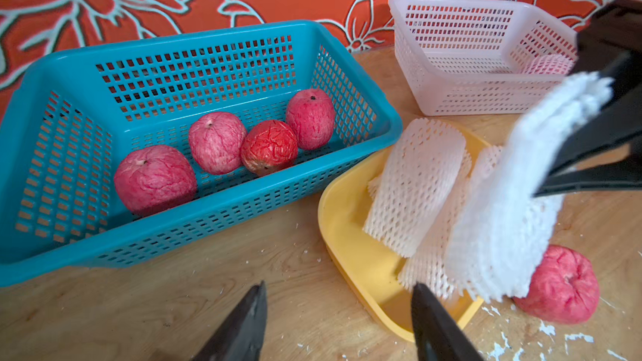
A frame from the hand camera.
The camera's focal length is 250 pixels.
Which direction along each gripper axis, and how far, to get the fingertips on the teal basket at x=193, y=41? 7.7 inches to the left / 2.4 inches up / 11.9 inches forward.
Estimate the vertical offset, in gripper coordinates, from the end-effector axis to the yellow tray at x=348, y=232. 4.9 inches down.
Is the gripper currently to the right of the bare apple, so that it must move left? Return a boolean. False
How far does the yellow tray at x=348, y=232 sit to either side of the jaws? 0.4 inches to the right.
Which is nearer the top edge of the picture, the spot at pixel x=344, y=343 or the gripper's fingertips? The gripper's fingertips.
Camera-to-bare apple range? 9.0 inches.
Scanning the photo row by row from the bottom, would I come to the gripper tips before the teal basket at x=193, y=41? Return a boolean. True.
